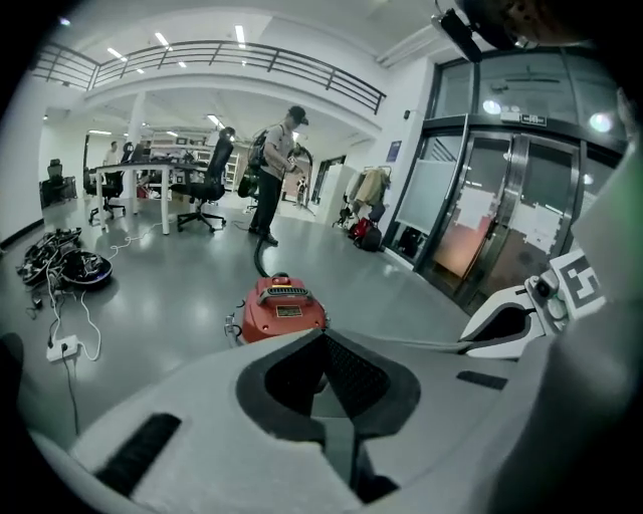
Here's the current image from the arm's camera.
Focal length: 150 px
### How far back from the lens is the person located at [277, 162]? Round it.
135 centimetres.

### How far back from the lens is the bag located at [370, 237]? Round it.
260 centimetres.

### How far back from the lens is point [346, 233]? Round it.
346 centimetres.

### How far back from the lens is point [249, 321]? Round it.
31 centimetres.

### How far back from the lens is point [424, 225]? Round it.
227 centimetres.

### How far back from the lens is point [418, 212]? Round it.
238 centimetres.

